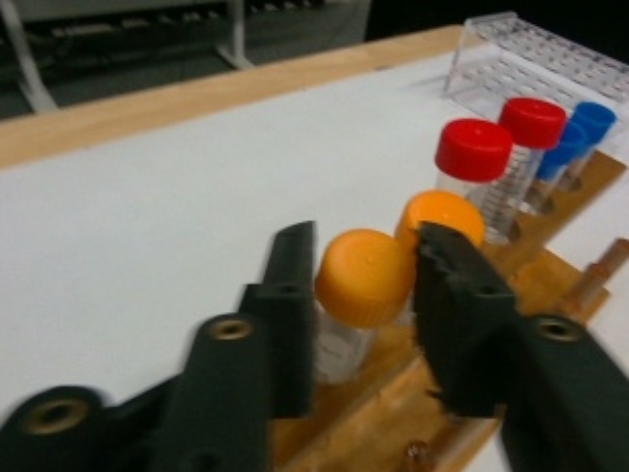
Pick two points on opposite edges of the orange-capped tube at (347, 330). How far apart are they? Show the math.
Real span ≈ 3.8 cm
Edge pixels: (330, 384), (380, 234)
Apparent span = sqrt((380 - 330)^2 + (384 - 234)^2) = 158 px
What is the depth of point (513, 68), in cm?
38.9
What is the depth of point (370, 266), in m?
0.096
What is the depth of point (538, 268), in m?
0.266
